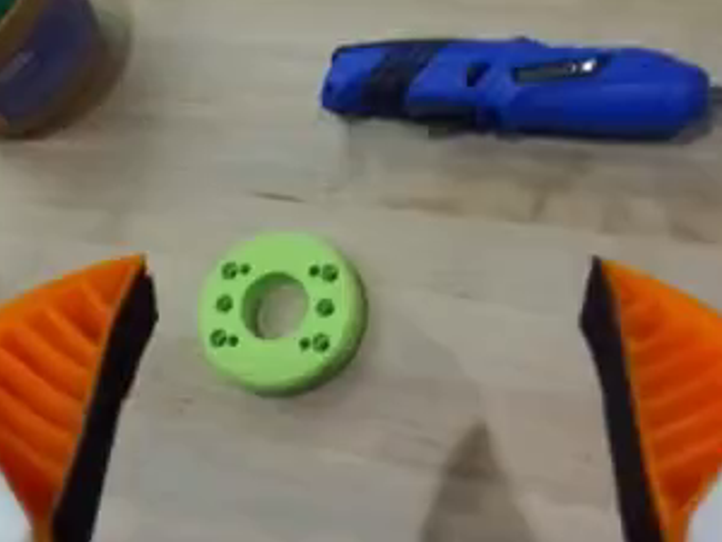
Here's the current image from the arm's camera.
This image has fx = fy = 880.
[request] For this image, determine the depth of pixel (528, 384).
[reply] 17.6 in
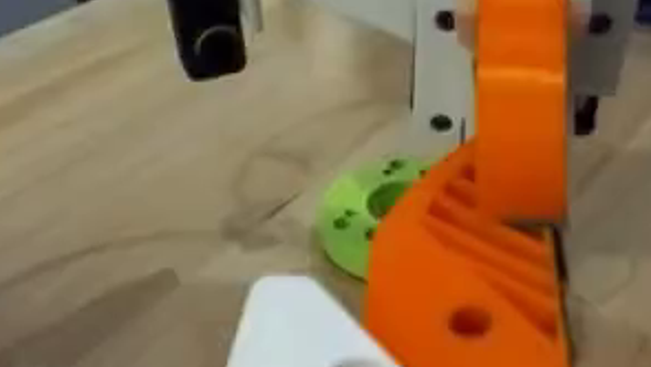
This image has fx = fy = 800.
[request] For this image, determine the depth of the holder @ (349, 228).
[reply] 16.4 in
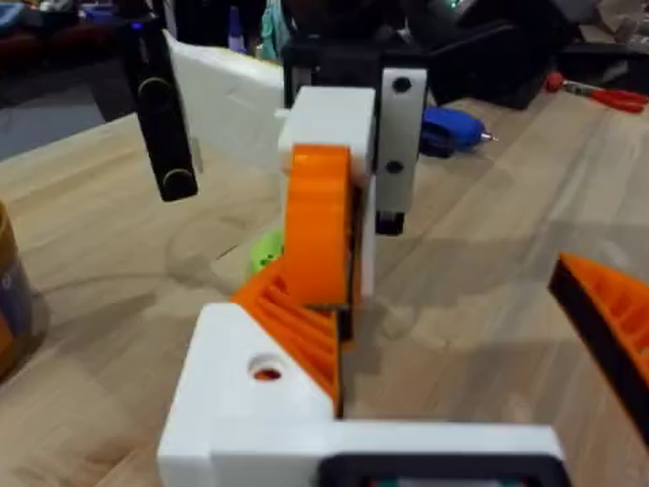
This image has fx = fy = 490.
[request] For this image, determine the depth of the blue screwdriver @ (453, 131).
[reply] 24.4 in
